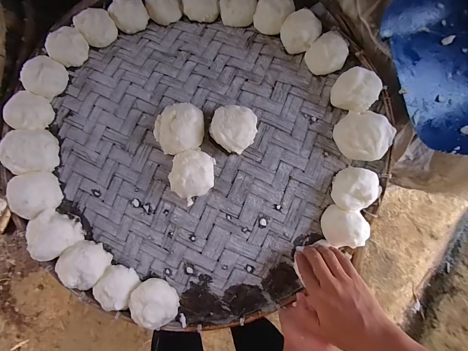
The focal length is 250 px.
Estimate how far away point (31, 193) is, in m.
0.45
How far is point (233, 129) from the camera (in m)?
0.43
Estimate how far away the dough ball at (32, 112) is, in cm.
49.7
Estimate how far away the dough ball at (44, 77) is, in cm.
50.8
